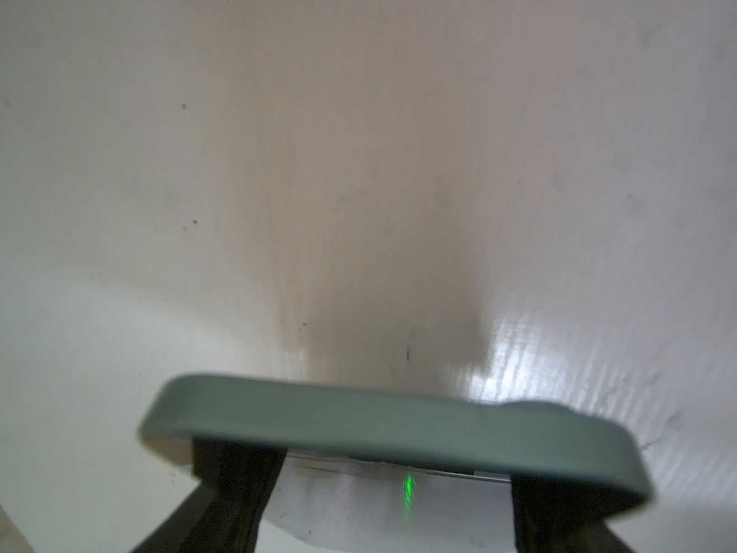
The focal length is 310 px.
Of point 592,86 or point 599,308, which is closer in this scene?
point 592,86

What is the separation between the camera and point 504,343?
10.0 centimetres

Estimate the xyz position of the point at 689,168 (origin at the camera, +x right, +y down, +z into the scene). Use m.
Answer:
(0.080, -0.025, 0.072)

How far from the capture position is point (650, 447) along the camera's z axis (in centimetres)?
10.9

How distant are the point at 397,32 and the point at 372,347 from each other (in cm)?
8.5

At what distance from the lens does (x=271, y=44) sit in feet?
0.250

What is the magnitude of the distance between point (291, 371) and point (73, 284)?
0.263 ft

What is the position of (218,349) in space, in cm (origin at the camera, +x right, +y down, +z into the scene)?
(-5.5, 2.5, 11.8)

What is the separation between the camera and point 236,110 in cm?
8.3

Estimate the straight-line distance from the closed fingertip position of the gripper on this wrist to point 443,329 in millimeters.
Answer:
39

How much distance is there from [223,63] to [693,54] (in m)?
0.109

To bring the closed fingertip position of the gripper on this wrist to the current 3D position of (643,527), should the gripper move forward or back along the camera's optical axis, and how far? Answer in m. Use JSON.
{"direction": "forward", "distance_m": 0.031}

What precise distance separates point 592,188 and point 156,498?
227 mm

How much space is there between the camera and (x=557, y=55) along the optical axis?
67 millimetres

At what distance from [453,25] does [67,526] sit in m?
0.293

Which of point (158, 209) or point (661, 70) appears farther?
point (158, 209)

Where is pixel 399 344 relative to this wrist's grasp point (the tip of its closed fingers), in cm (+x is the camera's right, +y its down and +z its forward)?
(0.5, -2.8, 1.2)

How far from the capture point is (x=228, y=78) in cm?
8.1

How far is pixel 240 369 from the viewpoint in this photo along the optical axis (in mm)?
121

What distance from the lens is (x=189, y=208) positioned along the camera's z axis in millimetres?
96

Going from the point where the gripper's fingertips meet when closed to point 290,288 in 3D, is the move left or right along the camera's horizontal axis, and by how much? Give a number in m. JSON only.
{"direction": "left", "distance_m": 0.032}

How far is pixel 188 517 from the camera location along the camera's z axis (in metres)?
0.064

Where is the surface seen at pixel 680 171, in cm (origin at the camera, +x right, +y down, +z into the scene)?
(7.8, -2.5, 7.2)

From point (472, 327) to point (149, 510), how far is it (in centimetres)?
19.3

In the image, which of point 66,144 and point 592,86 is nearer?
point 592,86
